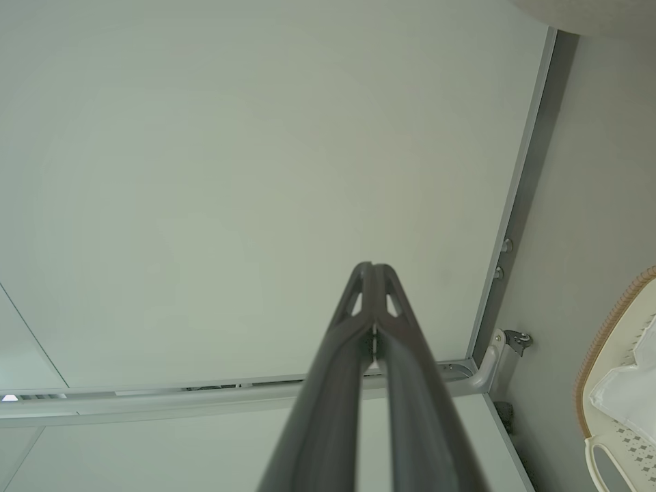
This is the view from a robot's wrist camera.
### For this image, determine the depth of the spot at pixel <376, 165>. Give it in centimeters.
About 69.0 cm from the camera.

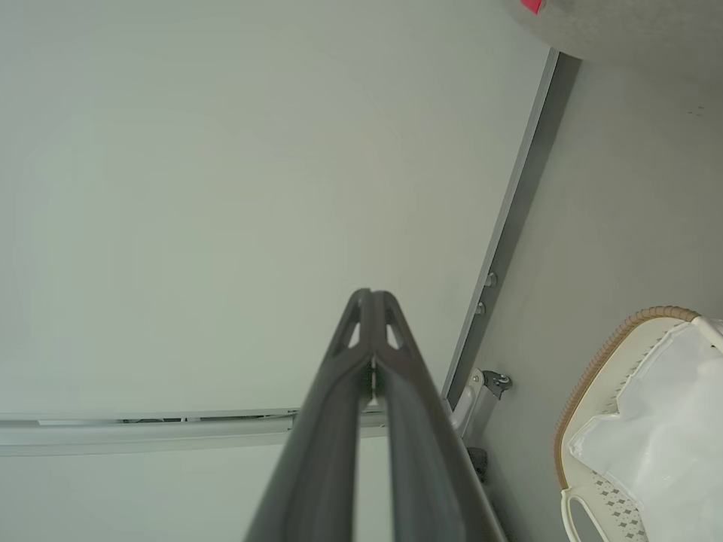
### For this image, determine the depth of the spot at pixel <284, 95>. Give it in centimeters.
About 60.6 cm from the camera.

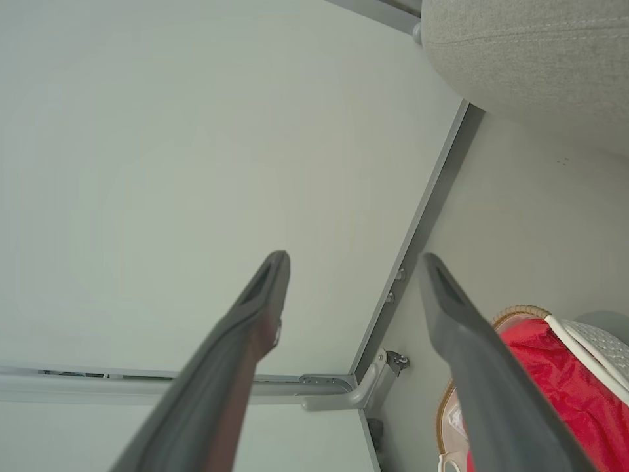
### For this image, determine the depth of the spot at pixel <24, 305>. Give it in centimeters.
About 77.5 cm from the camera.

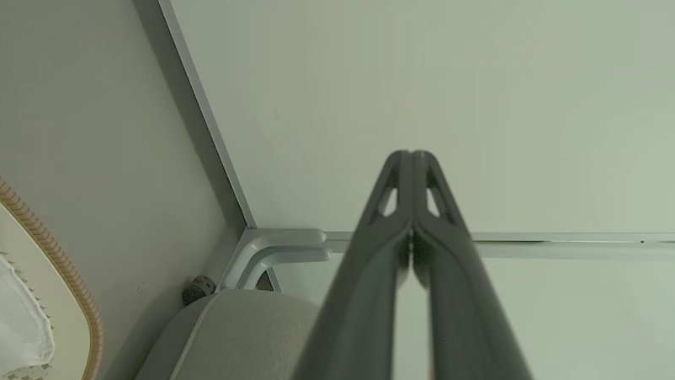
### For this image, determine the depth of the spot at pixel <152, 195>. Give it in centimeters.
About 77.6 cm from the camera.

